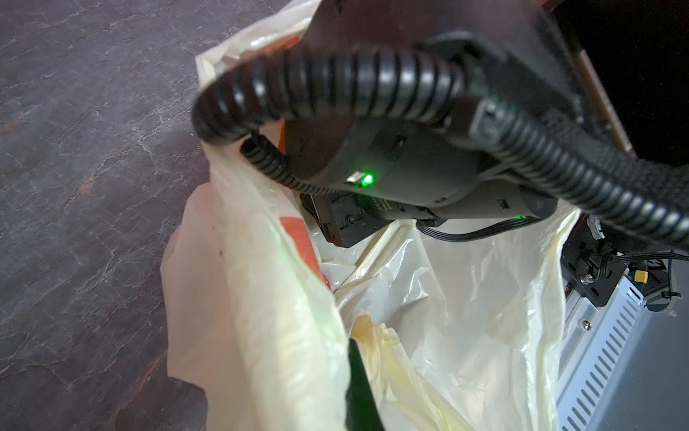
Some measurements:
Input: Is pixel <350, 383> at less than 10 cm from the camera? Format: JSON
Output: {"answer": true}
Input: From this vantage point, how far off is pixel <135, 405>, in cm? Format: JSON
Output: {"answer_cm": 20.4}
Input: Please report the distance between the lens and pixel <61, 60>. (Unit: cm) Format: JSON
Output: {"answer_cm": 28.4}
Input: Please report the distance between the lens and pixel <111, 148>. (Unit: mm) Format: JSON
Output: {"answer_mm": 263}
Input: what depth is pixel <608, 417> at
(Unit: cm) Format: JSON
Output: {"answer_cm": 26.9}
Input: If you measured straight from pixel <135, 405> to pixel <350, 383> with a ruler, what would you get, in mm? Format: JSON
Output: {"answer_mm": 236}
